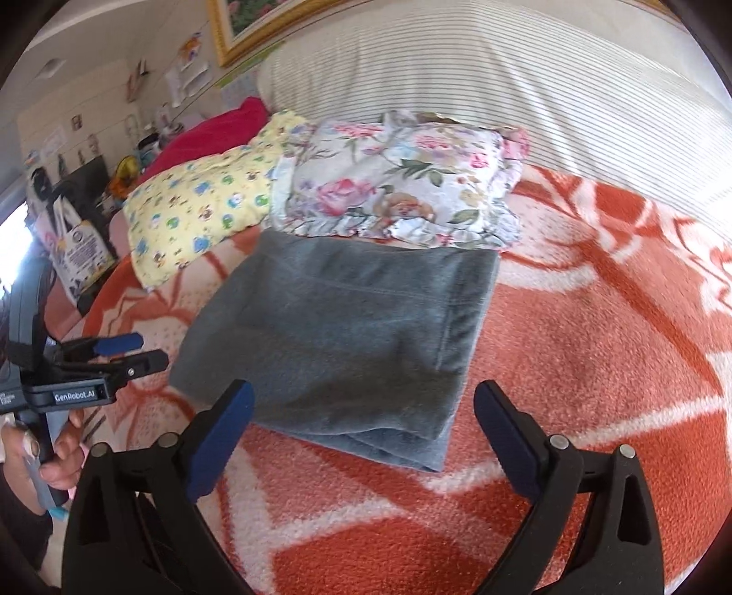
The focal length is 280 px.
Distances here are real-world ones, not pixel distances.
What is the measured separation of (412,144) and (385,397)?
0.41m

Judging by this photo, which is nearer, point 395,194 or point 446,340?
point 446,340

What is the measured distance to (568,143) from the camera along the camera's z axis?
34.1 centimetres

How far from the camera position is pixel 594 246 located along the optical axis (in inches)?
11.95

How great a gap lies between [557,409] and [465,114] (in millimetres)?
501

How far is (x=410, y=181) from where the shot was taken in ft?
1.29

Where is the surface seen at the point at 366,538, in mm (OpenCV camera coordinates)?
(3, 181, 160)

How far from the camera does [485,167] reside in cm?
38.5

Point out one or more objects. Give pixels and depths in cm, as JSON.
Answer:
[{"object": "folded grey pants", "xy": [339, 330], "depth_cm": 24.2}]

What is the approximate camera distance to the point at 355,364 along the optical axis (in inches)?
8.76

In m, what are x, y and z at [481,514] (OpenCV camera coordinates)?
(0.090, 0.161, 0.154)

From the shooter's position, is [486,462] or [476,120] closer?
[486,462]

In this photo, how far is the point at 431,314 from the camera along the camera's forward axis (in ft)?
0.71

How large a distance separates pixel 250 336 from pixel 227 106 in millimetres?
1372

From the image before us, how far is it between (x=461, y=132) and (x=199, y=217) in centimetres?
49.7

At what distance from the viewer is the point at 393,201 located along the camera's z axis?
40.7 cm

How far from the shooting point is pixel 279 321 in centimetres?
26.8

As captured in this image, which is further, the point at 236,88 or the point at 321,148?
the point at 236,88
